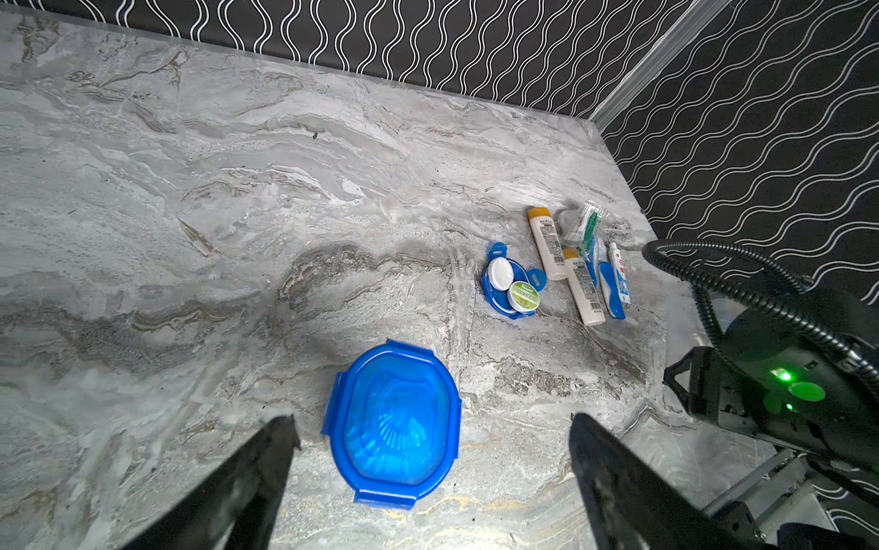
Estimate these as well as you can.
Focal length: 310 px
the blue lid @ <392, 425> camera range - 185 mm
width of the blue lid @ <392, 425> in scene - 83 mm
